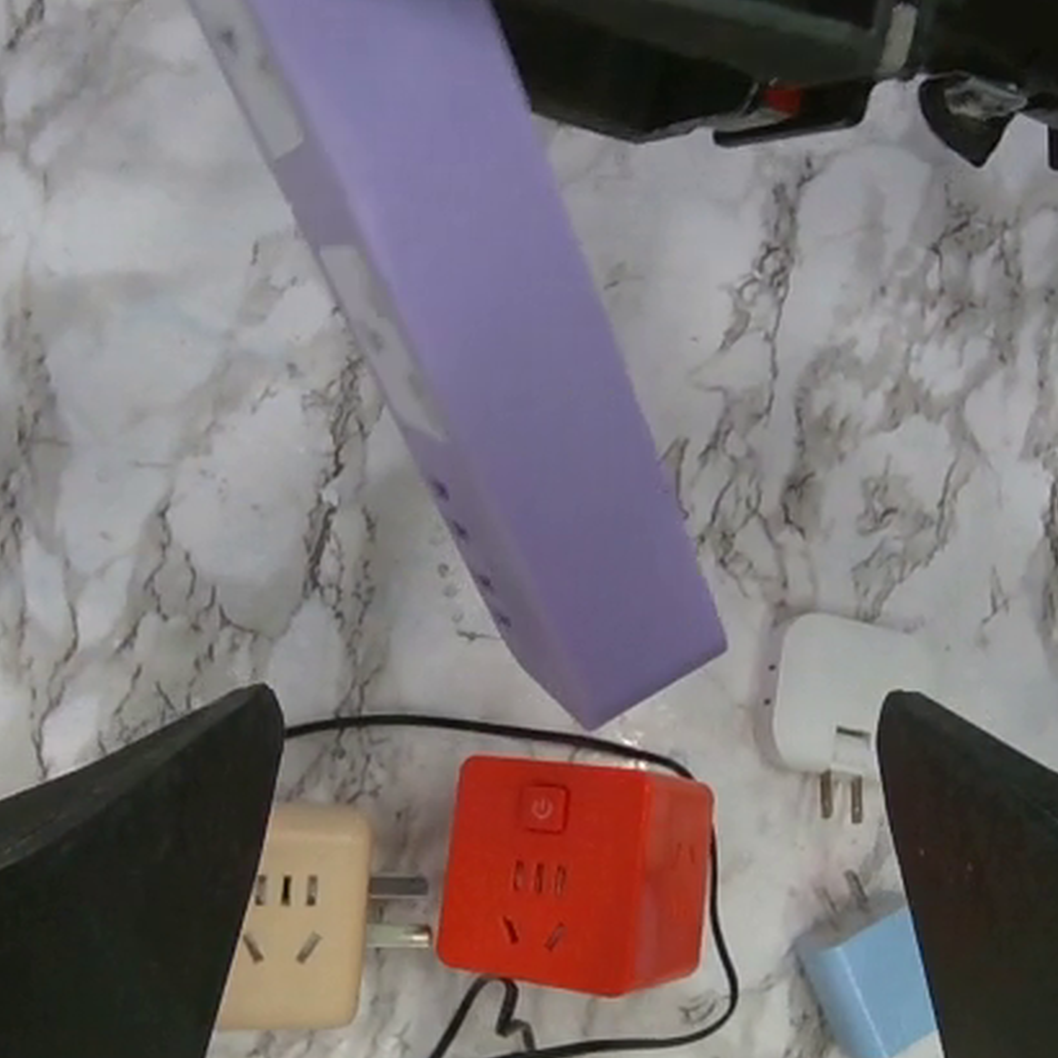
Q1. If the purple power strip at pixel (370, 73) and the red cube socket at pixel (576, 860) were packed in a box in reverse order from how the photo shows them, which side would the red cube socket at pixel (576, 860) be on, left or right?
A1. left

Q2. Sliding the red cube socket at pixel (576, 860) away from the purple power strip at pixel (370, 73)? Push it right or left, as the camera sees it?
A2. right

Q3. If this picture were rotated 90 degrees counterclockwise, which of the red cube socket at pixel (576, 860) or the purple power strip at pixel (370, 73) would be further left?
A3. the purple power strip

